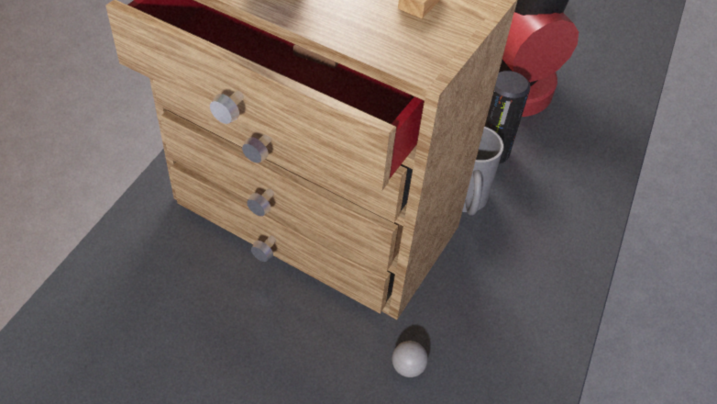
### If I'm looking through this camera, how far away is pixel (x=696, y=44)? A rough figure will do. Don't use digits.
Two hundred thirty-one centimetres.

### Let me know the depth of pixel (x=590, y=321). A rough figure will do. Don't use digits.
Eighty-nine centimetres.

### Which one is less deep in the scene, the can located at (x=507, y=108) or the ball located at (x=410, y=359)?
The ball.

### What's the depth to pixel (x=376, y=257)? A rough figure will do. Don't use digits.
Seventy-nine centimetres.

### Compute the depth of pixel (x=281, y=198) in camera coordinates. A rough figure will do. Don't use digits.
Eighty-two centimetres.

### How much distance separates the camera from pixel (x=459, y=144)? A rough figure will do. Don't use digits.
Seventy-six centimetres.

